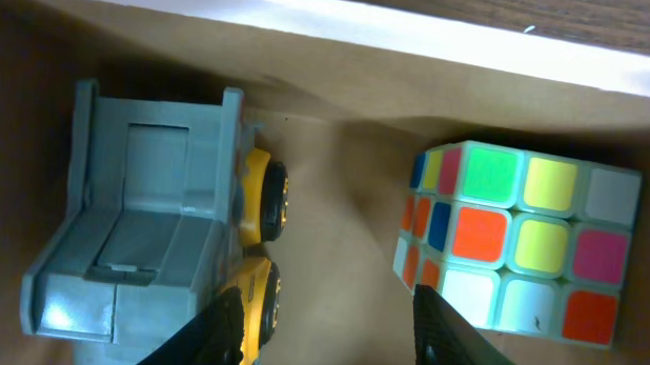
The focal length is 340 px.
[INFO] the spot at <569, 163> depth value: 10 cm
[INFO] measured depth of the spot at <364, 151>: 16 cm
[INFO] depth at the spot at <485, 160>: 10 cm
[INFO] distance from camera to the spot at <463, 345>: 6 cm
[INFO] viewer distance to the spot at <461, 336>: 7 cm
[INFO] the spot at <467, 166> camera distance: 10 cm
